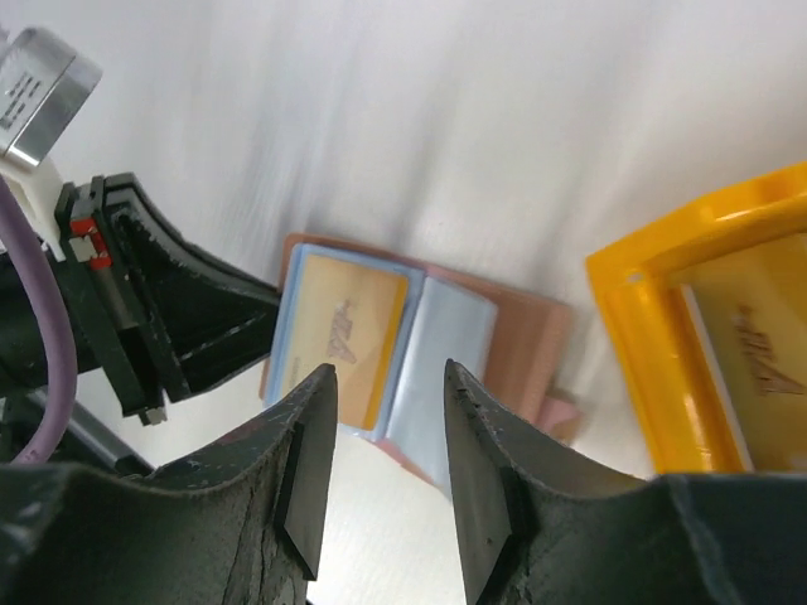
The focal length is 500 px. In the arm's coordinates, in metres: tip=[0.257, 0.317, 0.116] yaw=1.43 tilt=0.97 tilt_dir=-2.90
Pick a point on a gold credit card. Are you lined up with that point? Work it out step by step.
Gold credit card: pixel (348, 311)
Going straight down, the gripper lands at: (486, 351)
Error right in the image ≈ -0.069 m
Error up in the image ≈ 0.017 m
Image right, in the arm's axes = (cos(yaw), sin(yaw)) = (cos(1.43), sin(1.43)) = (0.140, 0.990)
Image up, in the arm's axes = (-sin(yaw), cos(yaw)) = (-0.990, 0.140)
Move = error right × image right + error up × image up = -0.069 × (0.140, 0.990) + 0.017 × (-0.990, 0.140) = (-0.026, -0.066) m
Target = tip + move = (0.257, 0.317) + (-0.026, -0.066) = (0.231, 0.251) m
Length of the move = √((-0.026)² + (-0.066)²) = 0.071 m
Lined up (within 0.02 m)? 0.071 ≥ 0.02, so no
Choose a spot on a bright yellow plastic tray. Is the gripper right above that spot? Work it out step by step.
Bright yellow plastic tray: pixel (637, 293)
Going straight down, the gripper lands at: (486, 351)
Error right in the image ≈ 0.065 m
Error up in the image ≈ 0.025 m
Image right, in the arm's axes = (cos(yaw), sin(yaw)) = (cos(1.43), sin(1.43)) = (0.140, 0.990)
Image up, in the arm's axes = (-sin(yaw), cos(yaw)) = (-0.990, 0.140)
Move = error right × image right + error up × image up = 0.065 × (0.140, 0.990) + 0.025 × (-0.990, 0.140) = (-0.016, 0.068) m
Target = tip + move = (0.257, 0.317) + (-0.016, 0.068) = (0.241, 0.385) m
Length of the move = √((-0.016)² + 0.068²) = 0.070 m
Lined up (within 0.02 m)? 0.070 ≥ 0.02, so no
